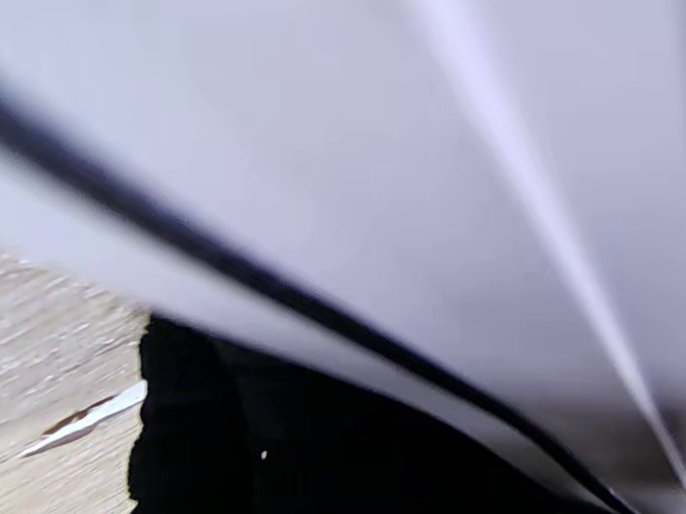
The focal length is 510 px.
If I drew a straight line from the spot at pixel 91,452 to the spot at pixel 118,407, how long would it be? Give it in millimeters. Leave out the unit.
24

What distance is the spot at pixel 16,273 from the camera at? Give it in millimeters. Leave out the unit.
99

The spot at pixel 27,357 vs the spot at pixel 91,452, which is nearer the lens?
spot at pixel 27,357

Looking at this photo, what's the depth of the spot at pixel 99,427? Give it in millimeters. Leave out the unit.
149

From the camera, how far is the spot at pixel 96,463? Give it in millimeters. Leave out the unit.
162

